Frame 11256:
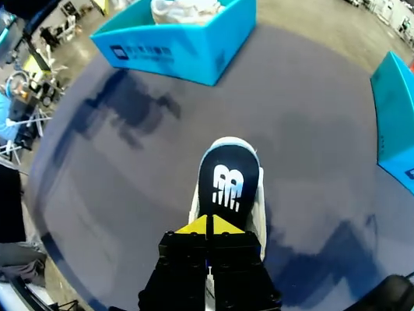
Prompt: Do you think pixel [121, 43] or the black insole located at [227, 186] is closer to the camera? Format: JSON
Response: {"estimate": "black insole located at [227, 186]"}

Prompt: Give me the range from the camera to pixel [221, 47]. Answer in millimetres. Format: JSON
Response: {"estimate_mm": 255}

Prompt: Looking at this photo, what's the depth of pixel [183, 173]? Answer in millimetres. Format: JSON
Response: {"estimate_mm": 270}

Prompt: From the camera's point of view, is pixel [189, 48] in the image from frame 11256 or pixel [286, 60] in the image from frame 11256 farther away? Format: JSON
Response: {"estimate": "pixel [286, 60] in the image from frame 11256"}

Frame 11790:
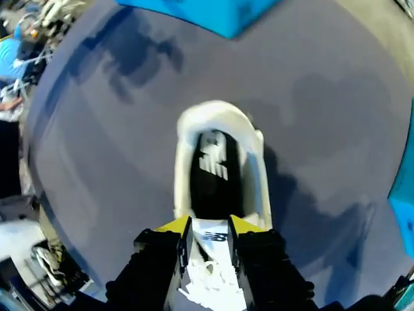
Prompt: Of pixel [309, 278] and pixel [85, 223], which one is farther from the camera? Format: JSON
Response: {"estimate": "pixel [85, 223]"}

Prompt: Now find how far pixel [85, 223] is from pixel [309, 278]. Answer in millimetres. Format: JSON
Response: {"estimate_mm": 455}

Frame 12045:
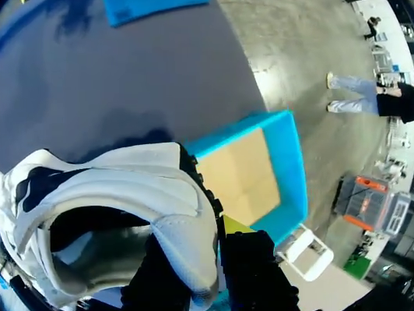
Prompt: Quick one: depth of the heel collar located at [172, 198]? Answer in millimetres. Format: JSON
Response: {"estimate_mm": 76}

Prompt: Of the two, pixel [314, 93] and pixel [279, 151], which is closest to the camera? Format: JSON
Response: {"estimate": "pixel [279, 151]"}

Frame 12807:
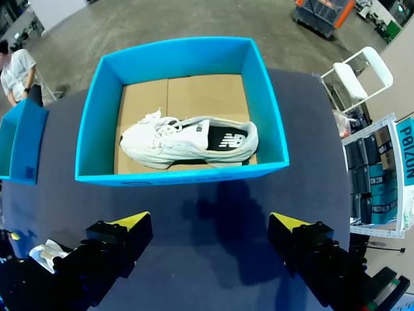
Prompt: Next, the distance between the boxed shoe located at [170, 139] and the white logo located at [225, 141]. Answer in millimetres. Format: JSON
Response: {"estimate_mm": 116}

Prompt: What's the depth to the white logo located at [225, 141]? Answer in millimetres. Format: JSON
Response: {"estimate_mm": 336}

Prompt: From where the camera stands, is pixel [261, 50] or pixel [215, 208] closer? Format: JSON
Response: {"estimate": "pixel [215, 208]"}

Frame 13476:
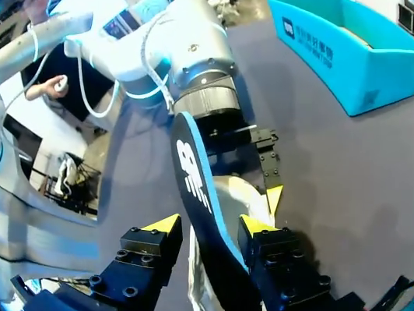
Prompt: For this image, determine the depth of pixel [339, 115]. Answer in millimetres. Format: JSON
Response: {"estimate_mm": 215}

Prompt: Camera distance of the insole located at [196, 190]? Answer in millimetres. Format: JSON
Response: {"estimate_mm": 122}

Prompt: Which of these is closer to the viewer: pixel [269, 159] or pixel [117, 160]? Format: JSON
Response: {"estimate": "pixel [269, 159]"}

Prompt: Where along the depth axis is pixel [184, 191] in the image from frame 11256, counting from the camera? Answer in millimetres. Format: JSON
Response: {"estimate_mm": 261}

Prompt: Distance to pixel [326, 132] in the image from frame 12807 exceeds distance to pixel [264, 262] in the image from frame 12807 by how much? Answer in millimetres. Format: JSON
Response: {"estimate_mm": 82}

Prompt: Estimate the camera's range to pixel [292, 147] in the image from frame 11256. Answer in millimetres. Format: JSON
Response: {"estimate_mm": 255}

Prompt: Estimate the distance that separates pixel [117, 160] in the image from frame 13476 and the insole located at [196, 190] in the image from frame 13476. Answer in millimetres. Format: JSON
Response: {"estimate_mm": 402}

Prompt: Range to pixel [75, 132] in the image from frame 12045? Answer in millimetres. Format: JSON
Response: {"estimate_mm": 315}

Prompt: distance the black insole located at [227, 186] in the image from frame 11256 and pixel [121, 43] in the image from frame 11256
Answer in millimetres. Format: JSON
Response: {"estimate_mm": 384}

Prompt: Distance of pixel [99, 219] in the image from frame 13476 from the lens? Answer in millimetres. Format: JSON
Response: {"estimate_mm": 362}

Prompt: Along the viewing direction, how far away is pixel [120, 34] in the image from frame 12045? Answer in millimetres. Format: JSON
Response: {"estimate_mm": 302}

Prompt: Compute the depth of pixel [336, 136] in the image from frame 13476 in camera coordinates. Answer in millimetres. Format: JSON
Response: {"estimate_mm": 207}

